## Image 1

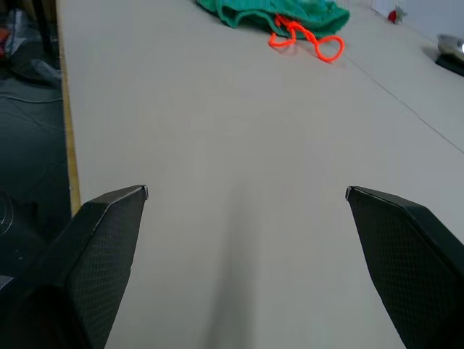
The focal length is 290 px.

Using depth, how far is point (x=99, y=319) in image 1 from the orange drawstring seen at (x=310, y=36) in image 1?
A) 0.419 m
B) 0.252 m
A

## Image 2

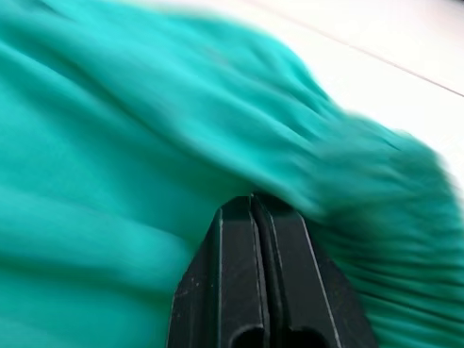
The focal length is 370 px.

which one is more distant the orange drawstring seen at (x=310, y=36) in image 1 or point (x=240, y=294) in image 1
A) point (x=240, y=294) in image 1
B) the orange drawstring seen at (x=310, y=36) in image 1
B

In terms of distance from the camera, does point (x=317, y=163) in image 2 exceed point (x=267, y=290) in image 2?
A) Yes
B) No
A

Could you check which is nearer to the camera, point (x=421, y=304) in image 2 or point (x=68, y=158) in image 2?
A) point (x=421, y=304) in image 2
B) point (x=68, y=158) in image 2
A

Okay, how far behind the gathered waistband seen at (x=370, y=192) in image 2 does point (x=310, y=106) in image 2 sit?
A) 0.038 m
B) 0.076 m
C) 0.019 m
A

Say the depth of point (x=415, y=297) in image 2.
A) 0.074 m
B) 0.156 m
A

